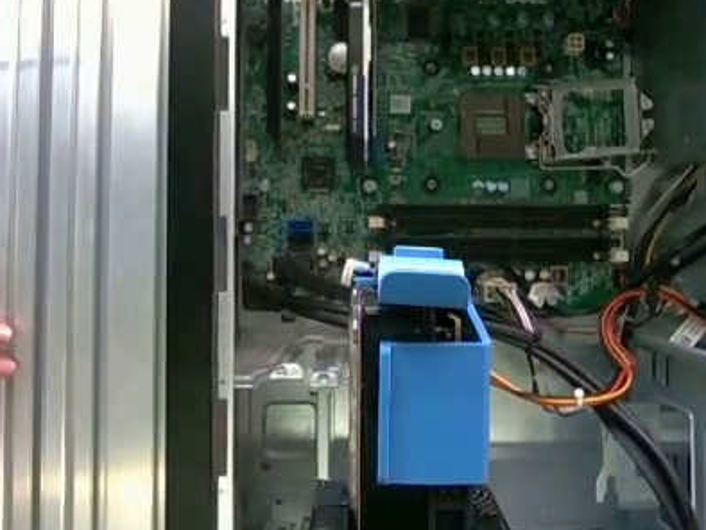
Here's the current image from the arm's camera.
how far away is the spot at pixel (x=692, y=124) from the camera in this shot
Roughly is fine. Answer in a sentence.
From the lens, the spot at pixel (x=692, y=124) is about 37 cm away.
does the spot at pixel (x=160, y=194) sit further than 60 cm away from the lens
no
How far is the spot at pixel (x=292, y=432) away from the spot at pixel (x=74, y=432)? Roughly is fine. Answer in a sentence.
In the real scene, the spot at pixel (x=292, y=432) and the spot at pixel (x=74, y=432) are separated by 14 cm, point to point.
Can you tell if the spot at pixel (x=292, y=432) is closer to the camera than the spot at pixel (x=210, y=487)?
no
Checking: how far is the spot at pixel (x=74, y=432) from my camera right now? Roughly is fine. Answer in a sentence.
Seen from the camera, the spot at pixel (x=74, y=432) lies at a depth of 47 cm.
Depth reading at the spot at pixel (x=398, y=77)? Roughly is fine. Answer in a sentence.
The camera is separated from the spot at pixel (x=398, y=77) by 45 cm.
